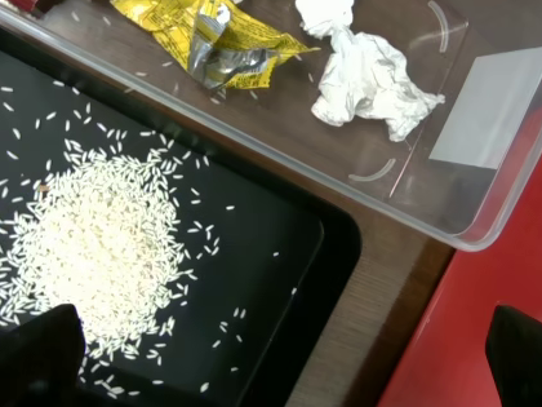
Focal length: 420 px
the red tray at x=518, y=274 forward separation from fingertips along the gripper's axis: 0.212 metres.
required lateral move for the yellow wrapper at x=174, y=9: Left.
fingertip plane to the yellow wrapper at x=174, y=9: 0.194 metres.
up/down move to align with the yellow wrapper at x=174, y=9 (tool frame): Up by 0.053 metres.
lateral correction for the red tray at x=518, y=274: Right by 0.195 metres.
